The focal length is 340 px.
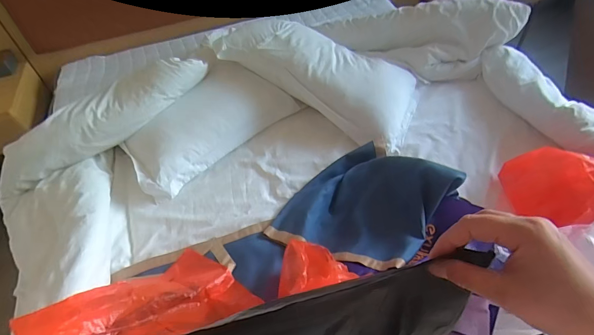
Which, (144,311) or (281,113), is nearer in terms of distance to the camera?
(144,311)

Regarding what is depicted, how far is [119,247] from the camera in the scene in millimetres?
923

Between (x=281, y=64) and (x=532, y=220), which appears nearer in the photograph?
(x=532, y=220)

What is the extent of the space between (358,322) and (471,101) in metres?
1.271

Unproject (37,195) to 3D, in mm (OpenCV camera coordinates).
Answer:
(-792, 86, 1027)

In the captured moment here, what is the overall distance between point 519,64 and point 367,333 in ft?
4.509

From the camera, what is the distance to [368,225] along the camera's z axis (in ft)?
2.898

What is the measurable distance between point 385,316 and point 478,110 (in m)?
1.212

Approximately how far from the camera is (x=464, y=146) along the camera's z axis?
1.104m

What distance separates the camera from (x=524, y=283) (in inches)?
8.68

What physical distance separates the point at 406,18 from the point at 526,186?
2.793 feet

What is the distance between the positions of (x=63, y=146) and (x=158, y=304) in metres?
0.650

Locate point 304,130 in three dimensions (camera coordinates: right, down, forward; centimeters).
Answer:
(2.7, -13.7, 123.3)

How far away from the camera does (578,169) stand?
2.610 feet

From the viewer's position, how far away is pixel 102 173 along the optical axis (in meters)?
1.056

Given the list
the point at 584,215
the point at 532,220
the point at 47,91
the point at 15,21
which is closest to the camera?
the point at 532,220

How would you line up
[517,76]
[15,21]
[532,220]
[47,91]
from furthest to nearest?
[47,91] > [15,21] > [517,76] > [532,220]

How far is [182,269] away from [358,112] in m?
0.717

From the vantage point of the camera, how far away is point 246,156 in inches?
45.45

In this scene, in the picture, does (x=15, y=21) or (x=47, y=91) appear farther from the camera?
(x=47, y=91)

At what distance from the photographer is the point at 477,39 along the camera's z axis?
4.454 feet

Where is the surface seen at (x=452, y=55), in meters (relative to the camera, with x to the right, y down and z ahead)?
(0.632, -0.457, 1.368)

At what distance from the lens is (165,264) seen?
881 millimetres
